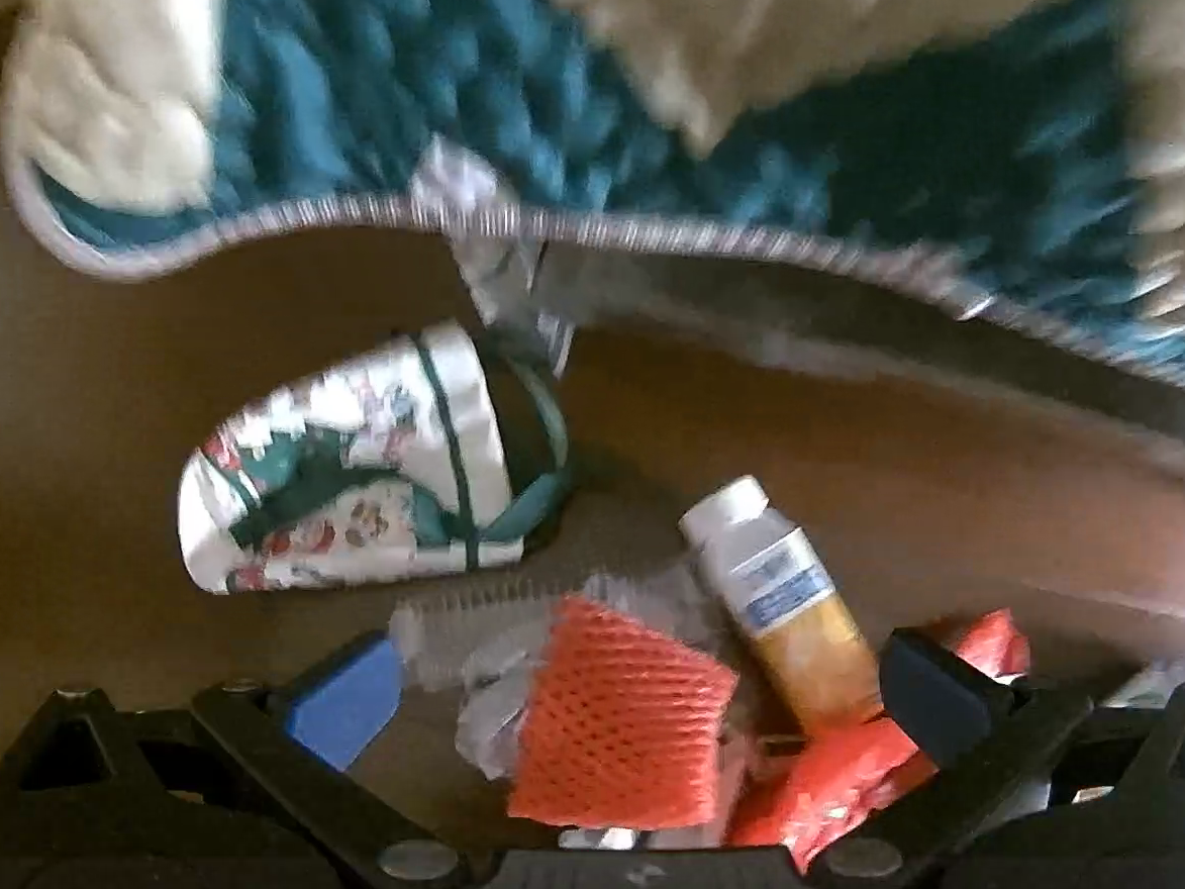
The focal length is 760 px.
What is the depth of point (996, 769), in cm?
7.3
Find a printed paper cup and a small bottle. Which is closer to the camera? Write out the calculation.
Printed paper cup: pixel (368, 479), depth ~ 39.2 cm
Small bottle: pixel (777, 600), depth ~ 34.2 cm
Comparison: 34.2 < 39.2
Closer: small bottle
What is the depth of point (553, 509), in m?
0.386
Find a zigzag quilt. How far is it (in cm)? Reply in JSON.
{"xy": [753, 87], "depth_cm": 14.9}
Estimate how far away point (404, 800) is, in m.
0.360
